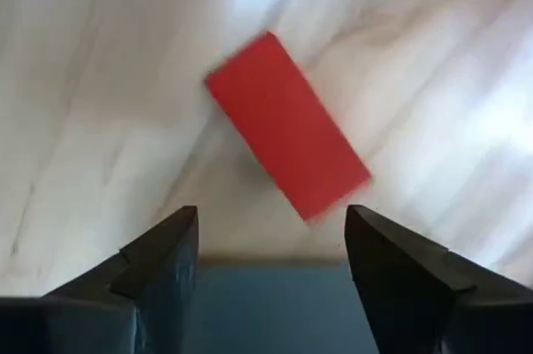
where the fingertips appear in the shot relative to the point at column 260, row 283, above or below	Above.
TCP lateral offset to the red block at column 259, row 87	Left: 0.2 cm.
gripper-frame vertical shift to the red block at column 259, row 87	Up: 3.4 cm.
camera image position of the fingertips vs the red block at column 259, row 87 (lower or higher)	Lower.
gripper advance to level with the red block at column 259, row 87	3.4 cm.
